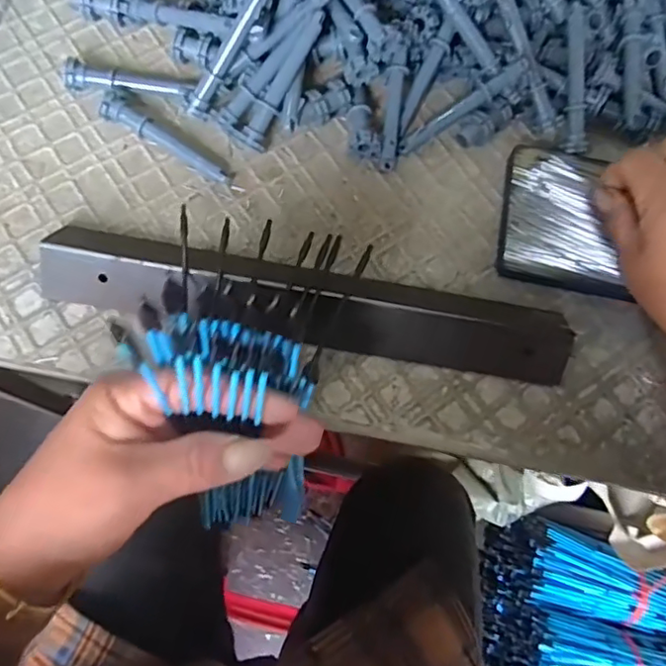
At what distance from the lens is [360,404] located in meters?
0.35

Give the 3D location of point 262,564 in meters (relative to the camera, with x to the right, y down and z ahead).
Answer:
(-0.122, 0.402, 1.021)

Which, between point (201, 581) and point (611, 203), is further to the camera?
point (201, 581)

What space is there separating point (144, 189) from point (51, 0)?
6.61 inches

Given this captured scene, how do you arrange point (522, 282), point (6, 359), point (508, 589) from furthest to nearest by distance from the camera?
point (508, 589), point (522, 282), point (6, 359)

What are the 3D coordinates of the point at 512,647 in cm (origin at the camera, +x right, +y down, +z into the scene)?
(27.1, 47.6, 89.1)

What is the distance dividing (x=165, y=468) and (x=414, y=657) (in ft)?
1.20

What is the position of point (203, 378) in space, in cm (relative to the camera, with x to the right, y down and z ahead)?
(-5.3, 1.9, 24.1)

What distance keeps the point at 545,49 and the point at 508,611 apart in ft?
2.71

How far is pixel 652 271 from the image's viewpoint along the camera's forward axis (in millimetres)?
314

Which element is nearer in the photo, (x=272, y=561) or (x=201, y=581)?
(x=201, y=581)

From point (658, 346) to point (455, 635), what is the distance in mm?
308

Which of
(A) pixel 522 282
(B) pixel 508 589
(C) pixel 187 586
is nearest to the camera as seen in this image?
(A) pixel 522 282

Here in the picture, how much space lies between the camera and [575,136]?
396mm

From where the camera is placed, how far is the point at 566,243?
375 millimetres

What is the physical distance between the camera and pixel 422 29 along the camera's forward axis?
0.39 metres

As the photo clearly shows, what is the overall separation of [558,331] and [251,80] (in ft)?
0.82

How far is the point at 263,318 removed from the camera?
0.34m

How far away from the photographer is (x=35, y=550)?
0.766 feet

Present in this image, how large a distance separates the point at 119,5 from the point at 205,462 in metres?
0.33

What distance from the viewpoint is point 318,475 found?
1043 mm

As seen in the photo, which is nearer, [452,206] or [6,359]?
[6,359]

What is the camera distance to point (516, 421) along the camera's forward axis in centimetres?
35.6
